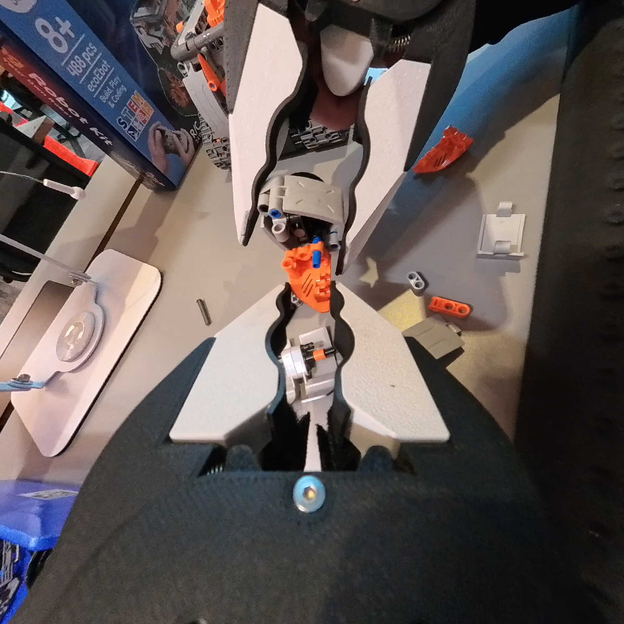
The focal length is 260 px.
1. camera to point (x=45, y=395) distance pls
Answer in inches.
roughly 12.1 in
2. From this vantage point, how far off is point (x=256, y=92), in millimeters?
roughly 120 mm
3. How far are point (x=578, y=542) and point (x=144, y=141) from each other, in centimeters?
roughly 47.7 cm
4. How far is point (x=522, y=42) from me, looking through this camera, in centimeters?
roughly 22.5 cm
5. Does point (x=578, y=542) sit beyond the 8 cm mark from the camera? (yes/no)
yes
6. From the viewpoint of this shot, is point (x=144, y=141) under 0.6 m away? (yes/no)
yes
